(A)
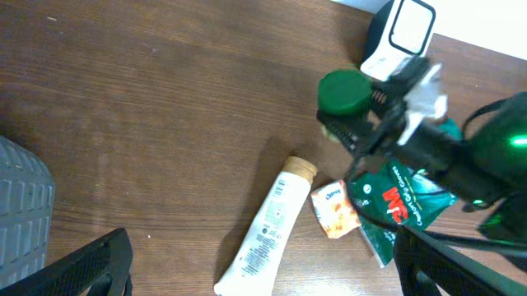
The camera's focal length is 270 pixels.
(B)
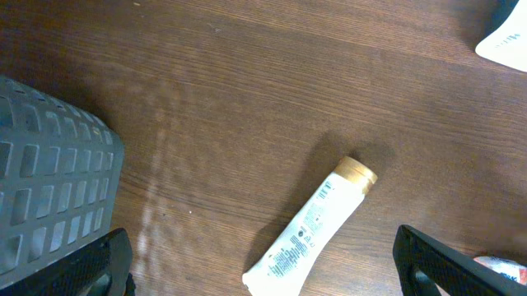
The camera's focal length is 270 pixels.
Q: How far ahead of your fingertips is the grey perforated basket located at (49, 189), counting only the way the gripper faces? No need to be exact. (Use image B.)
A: 5 in
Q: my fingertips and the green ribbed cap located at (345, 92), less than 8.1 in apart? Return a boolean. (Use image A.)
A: false
